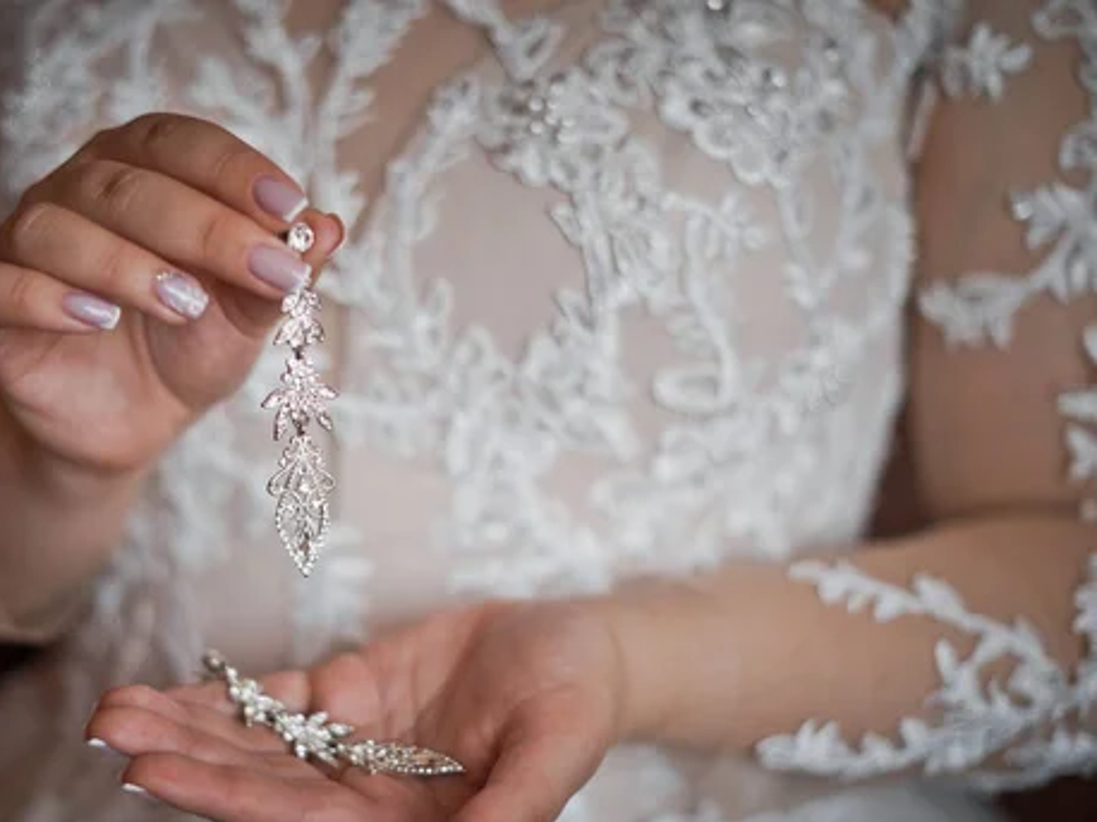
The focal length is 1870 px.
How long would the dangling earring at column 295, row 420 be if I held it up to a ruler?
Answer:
9.3 centimetres
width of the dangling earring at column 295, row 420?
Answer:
1.5 centimetres
